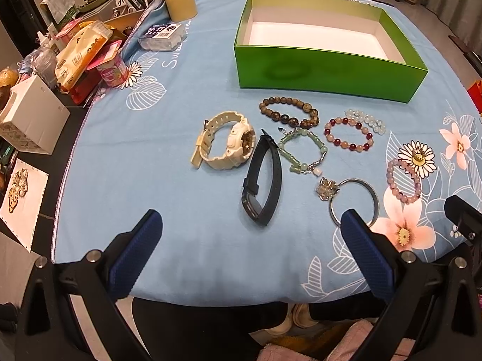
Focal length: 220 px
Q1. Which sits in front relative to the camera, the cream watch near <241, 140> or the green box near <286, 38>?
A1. cream watch

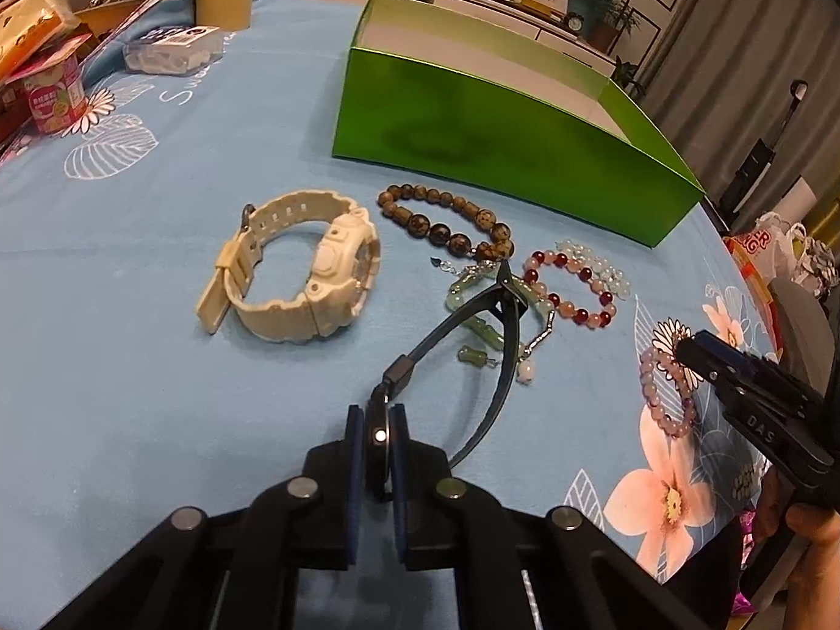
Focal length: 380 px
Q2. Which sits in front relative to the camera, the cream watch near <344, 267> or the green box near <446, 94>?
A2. cream watch

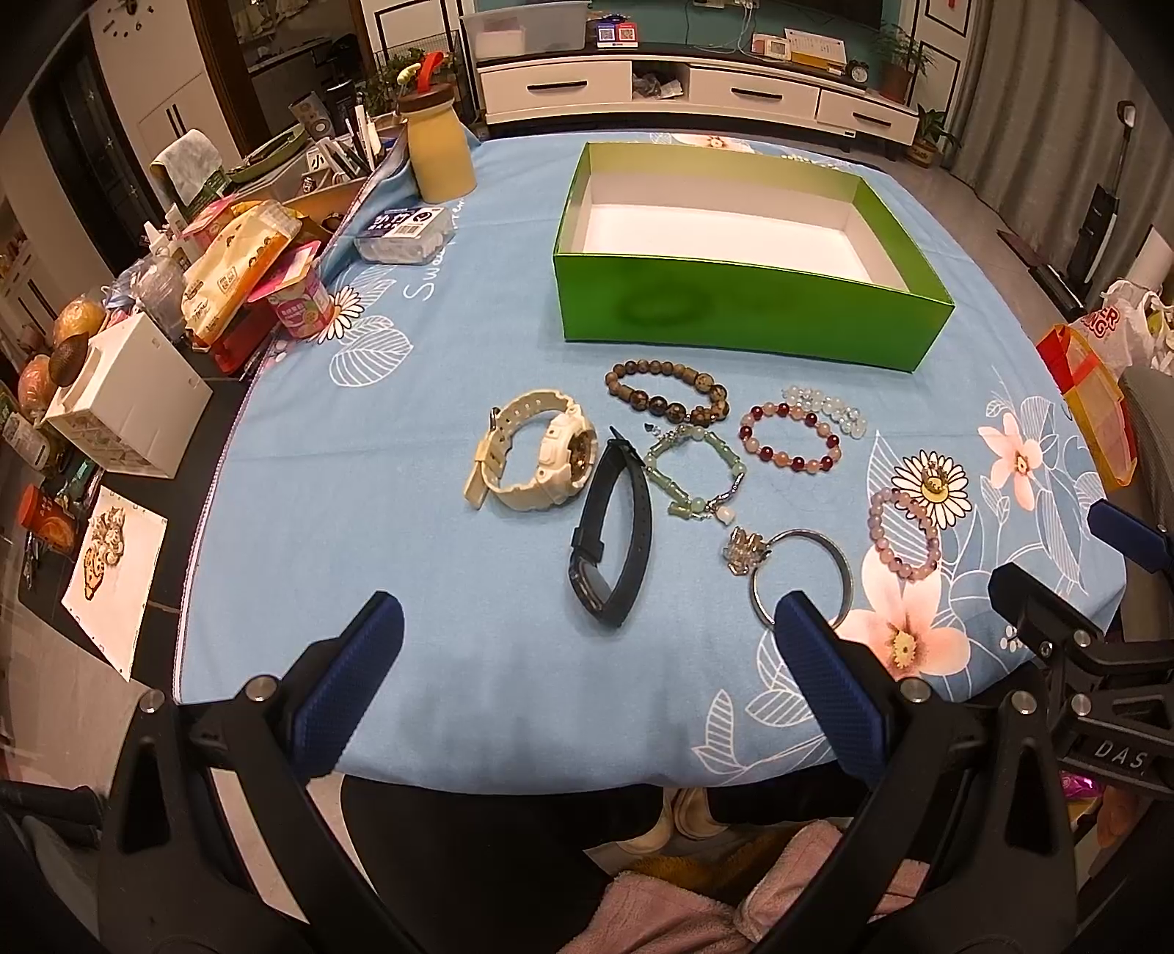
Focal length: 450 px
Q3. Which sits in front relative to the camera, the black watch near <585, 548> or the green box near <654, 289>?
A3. black watch

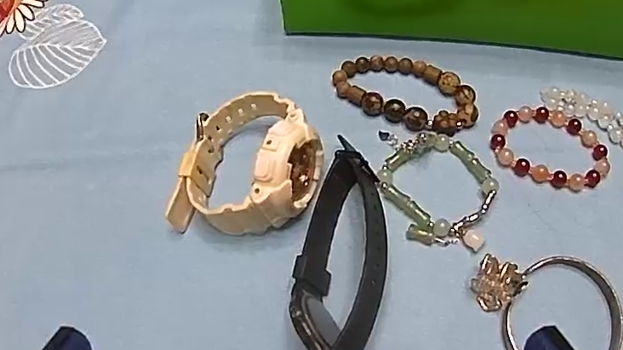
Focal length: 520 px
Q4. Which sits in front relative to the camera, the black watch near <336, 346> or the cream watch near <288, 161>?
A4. black watch

